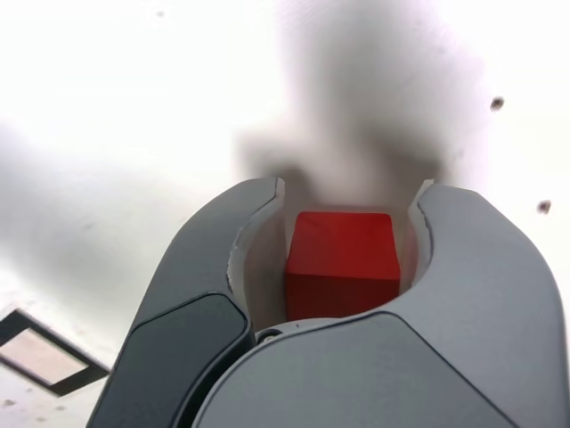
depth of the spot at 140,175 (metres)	0.183
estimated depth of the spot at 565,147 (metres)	0.143
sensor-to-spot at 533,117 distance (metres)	0.138
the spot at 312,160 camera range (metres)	0.164
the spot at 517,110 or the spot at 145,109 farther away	spot at 145,109
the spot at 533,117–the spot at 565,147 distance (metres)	0.021
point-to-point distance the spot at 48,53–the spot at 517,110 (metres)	0.201
